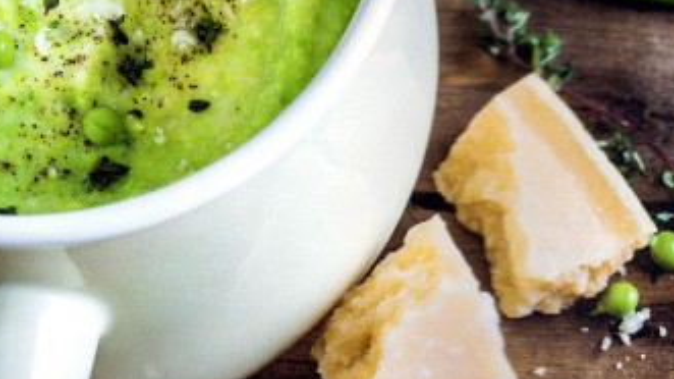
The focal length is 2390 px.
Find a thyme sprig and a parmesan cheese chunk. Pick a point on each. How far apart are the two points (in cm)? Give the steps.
Thyme sprig: at (618, 143), depth ≈ 56.8 cm
Parmesan cheese chunk: at (542, 200), depth ≈ 55.3 cm
Offset across the image ≈ 2.3 cm
Depth offset = 56.8 − 55.3 = 1.5 cm
Total distance = √(offset across the image² + depth offset²) = √(2.3² + 1.5²) = 2.7 cm
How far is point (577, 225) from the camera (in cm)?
54.9
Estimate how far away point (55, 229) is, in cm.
43.2
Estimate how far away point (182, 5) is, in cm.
47.7
